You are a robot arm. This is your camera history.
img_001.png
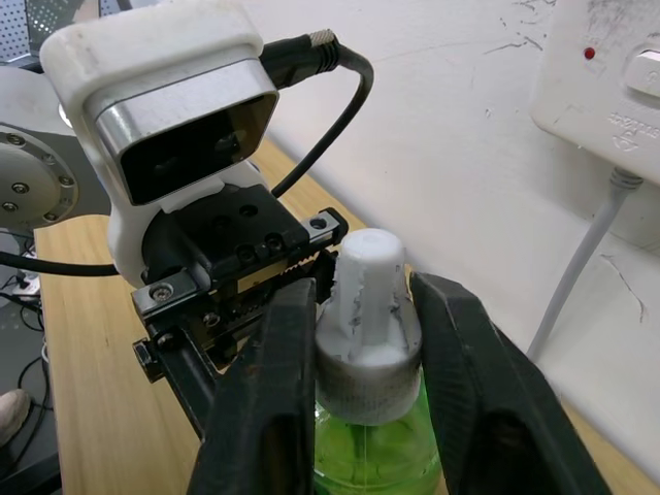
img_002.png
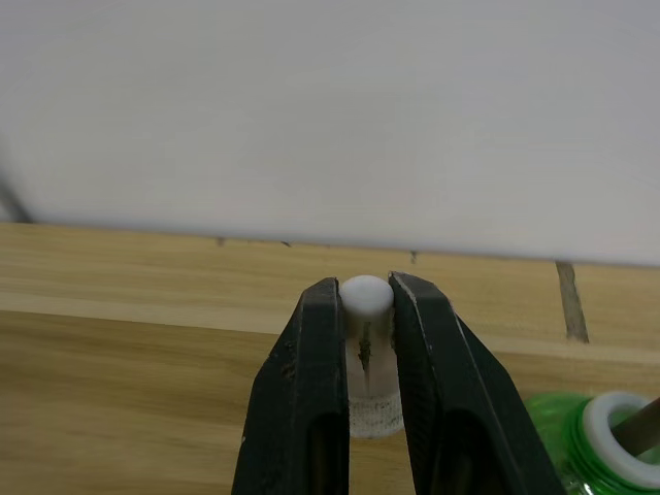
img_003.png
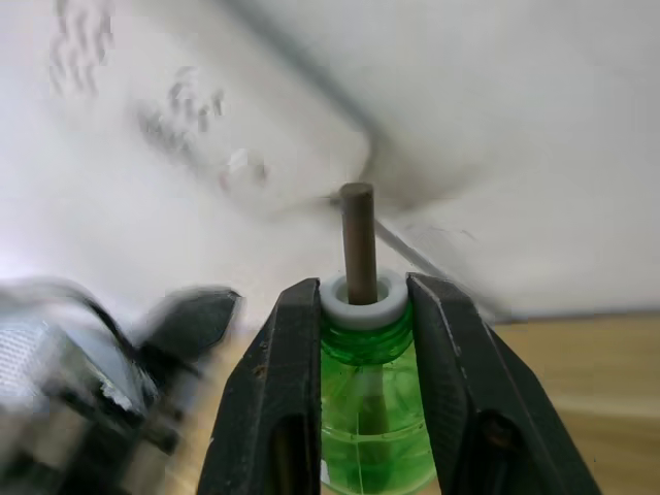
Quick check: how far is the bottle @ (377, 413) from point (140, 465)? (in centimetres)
Approximately 12.2cm.

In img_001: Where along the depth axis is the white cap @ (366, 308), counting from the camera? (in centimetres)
8.3cm, roughly.

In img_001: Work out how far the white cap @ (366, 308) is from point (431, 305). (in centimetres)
Straight line: 1.4cm.

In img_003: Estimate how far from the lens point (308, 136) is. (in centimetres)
16.4cm, roughly.

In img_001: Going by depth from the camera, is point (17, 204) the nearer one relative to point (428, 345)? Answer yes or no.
no

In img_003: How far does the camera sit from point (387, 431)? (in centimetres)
9.3cm, roughly.

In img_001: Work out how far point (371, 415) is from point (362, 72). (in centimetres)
The distance is about 11.0cm.

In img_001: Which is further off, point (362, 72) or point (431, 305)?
Point (362, 72) sits farther back.

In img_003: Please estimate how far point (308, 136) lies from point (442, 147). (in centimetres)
approx 5.8cm

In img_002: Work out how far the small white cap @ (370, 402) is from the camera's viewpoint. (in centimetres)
9.6cm from the camera.

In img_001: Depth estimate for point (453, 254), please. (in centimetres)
Maybe 31.7cm.

